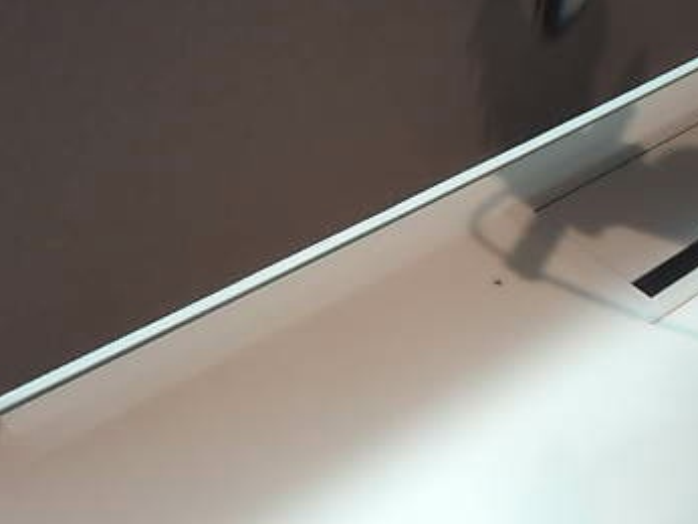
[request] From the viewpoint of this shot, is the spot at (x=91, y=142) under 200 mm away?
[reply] Nope
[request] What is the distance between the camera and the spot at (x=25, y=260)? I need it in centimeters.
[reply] 39.1 cm
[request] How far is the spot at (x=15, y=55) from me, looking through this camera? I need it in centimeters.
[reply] 33.9 cm
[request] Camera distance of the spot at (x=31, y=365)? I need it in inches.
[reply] 16.8 in
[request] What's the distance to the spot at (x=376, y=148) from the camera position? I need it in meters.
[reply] 0.484 m
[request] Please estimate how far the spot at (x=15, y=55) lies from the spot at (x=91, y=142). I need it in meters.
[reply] 0.049 m
